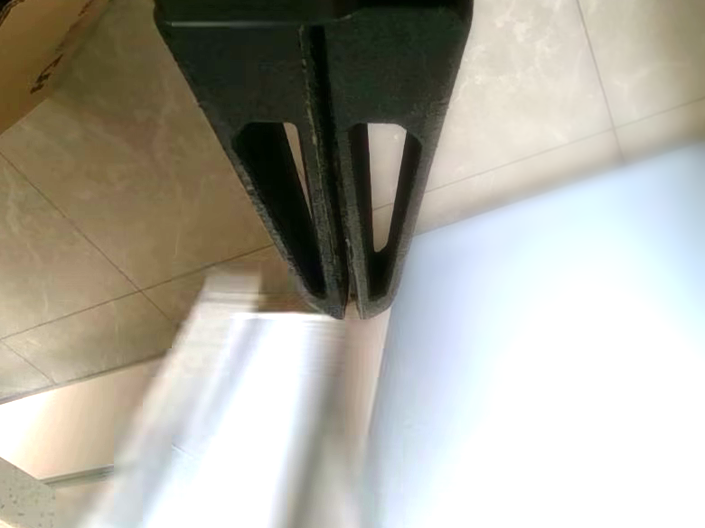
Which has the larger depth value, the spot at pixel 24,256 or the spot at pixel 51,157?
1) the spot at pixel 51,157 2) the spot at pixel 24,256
2
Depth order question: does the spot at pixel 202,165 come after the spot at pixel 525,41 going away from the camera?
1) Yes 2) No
1
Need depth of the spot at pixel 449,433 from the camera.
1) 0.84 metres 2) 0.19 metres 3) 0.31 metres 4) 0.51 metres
1
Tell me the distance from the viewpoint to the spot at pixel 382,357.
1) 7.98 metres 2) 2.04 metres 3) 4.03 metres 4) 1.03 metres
4
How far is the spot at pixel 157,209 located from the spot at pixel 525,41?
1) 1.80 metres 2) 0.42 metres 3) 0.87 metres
3
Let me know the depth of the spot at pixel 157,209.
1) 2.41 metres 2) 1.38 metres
2
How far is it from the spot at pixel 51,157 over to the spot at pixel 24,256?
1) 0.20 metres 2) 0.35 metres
2
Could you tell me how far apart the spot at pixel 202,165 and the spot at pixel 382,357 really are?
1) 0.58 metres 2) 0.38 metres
1
